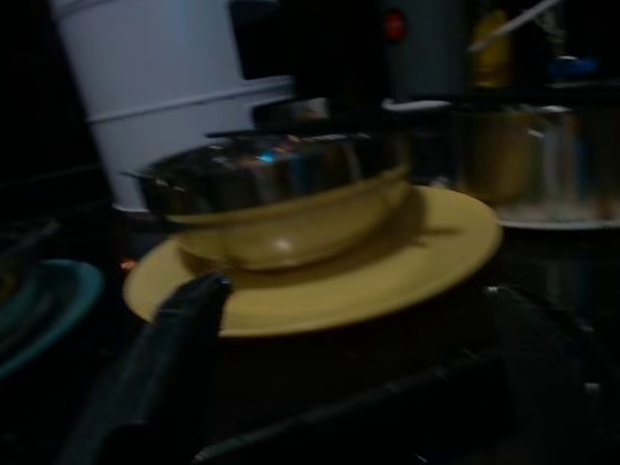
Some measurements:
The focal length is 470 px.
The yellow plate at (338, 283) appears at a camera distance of 244mm.
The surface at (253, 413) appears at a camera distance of 169mm.
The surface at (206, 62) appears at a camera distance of 436mm.
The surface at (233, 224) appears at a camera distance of 240mm.
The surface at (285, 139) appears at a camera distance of 265mm.
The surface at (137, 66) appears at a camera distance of 443mm.
